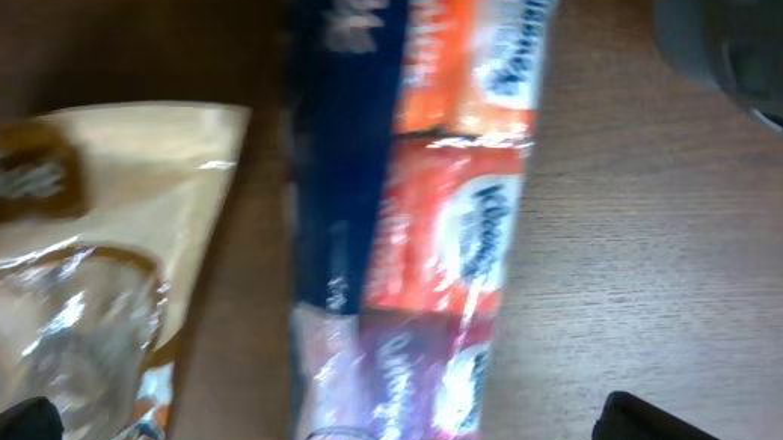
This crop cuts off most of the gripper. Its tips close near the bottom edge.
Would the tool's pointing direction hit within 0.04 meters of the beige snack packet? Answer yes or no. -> no
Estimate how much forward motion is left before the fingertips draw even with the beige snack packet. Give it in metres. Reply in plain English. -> Measured along the approach axis, the fingertips are short of the beige snack packet by 0.06 meters.
